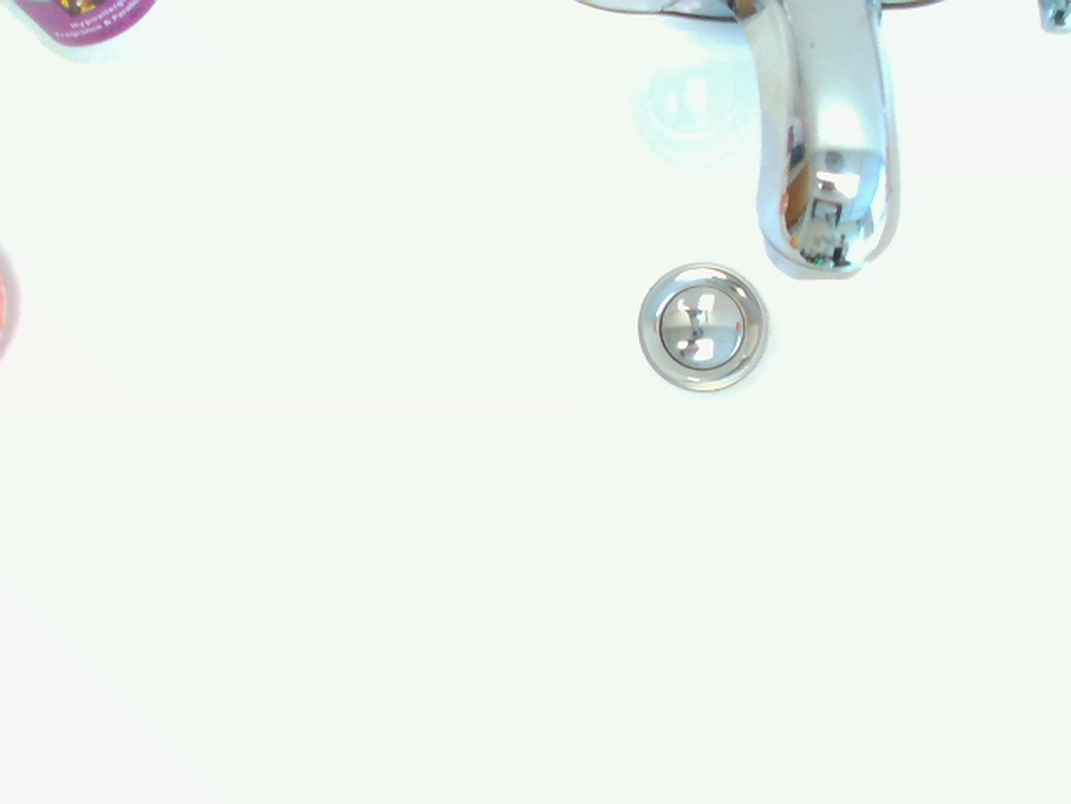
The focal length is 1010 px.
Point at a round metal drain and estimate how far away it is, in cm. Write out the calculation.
Position in the image: (700, 317)
Edges: (703, 263), (703, 391)
Size in pixels = 391 - 263 = 128 px
True size ≈ 5.6 cm
Depth = focal length * true size / size in pixels = 1010 * 5.6 / 128 = 44.2 cm
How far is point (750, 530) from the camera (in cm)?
44.1
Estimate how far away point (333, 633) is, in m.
0.448
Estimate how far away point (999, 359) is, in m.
0.440
